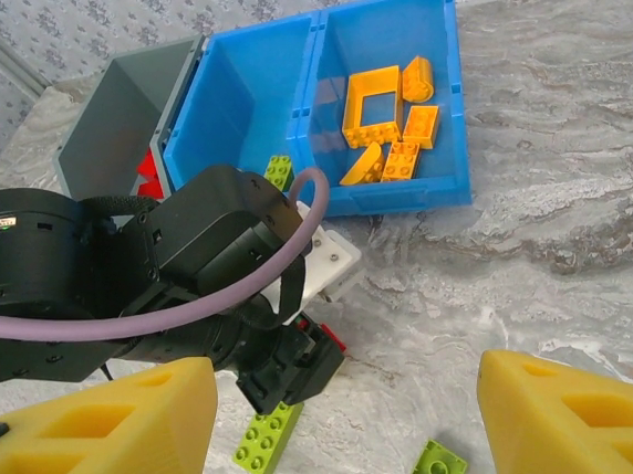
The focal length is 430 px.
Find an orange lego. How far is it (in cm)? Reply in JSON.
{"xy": [422, 124], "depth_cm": 48.2}
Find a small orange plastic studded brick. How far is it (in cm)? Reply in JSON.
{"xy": [402, 159], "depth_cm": 46.8}
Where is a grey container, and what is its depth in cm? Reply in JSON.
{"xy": [130, 113], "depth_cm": 61.4}
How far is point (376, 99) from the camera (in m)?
0.55
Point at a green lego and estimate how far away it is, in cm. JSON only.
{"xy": [265, 441], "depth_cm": 35.6}
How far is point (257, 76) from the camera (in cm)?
58.5
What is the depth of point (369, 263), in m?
0.44
